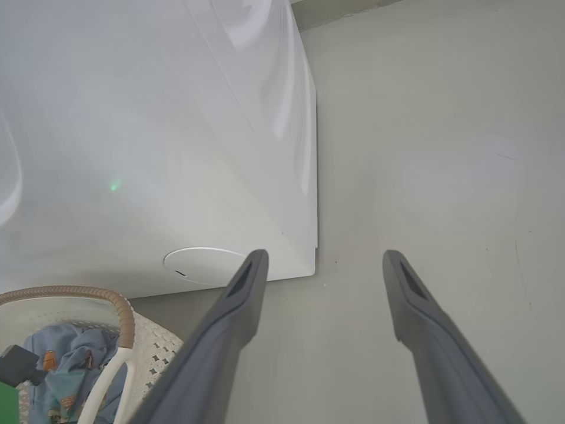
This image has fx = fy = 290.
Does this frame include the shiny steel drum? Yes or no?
no
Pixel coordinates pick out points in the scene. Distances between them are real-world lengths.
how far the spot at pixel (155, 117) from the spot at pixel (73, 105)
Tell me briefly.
Looks like 4.2 centimeters.
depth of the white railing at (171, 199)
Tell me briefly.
I can't see the white railing here.
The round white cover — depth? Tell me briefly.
Its depth is about 32.1 centimeters.
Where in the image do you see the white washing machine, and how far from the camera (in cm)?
(146, 148), 18.3 centimeters
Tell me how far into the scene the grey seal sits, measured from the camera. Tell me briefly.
This photo doesn't show any grey seal.
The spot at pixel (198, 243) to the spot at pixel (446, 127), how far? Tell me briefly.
That's roughly 38.3 centimeters.
